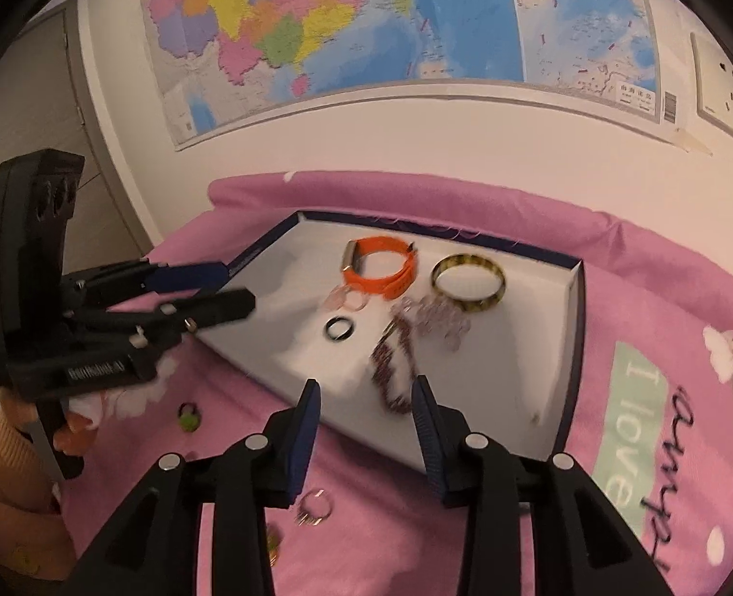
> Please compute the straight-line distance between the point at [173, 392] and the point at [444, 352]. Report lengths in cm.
21.9
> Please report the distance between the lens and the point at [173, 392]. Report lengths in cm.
20.3
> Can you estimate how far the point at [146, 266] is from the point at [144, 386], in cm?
13.0
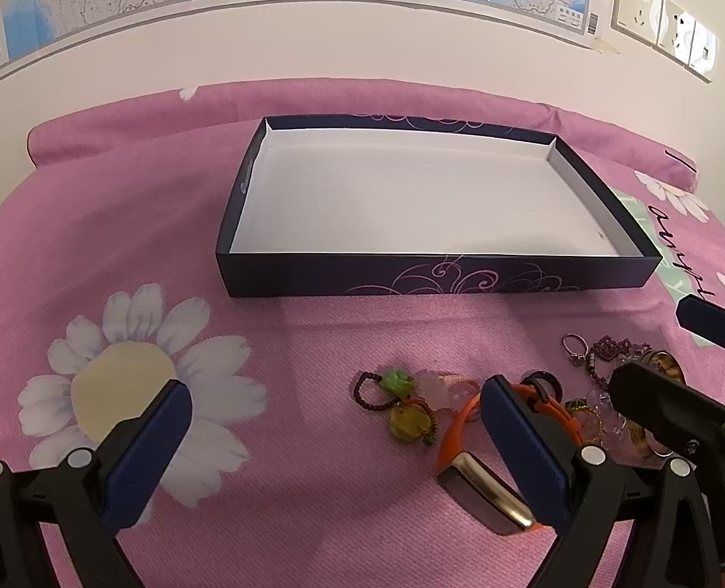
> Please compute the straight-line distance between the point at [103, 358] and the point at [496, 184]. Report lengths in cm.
31.0
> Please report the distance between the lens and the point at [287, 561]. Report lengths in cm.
10.5
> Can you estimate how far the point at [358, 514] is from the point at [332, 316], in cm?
9.9
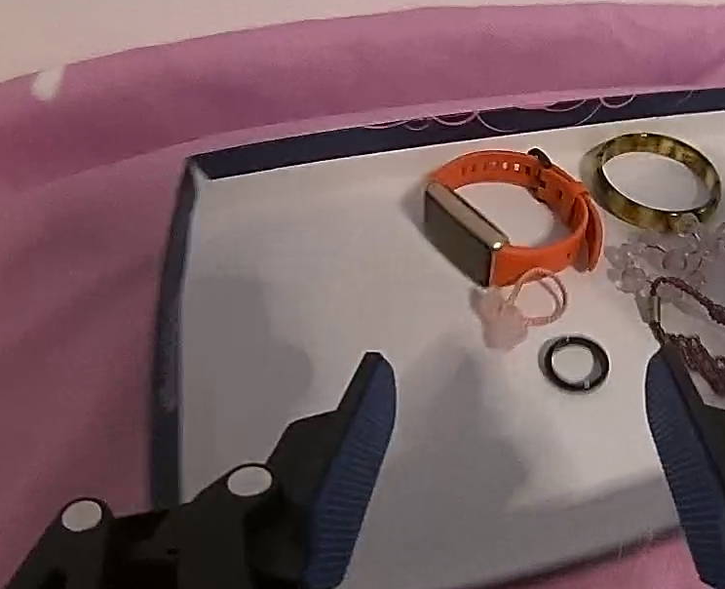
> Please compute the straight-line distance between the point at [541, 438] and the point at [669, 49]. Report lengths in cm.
25.1
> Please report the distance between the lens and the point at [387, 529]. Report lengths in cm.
16.9
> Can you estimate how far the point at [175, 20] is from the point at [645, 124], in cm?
25.5
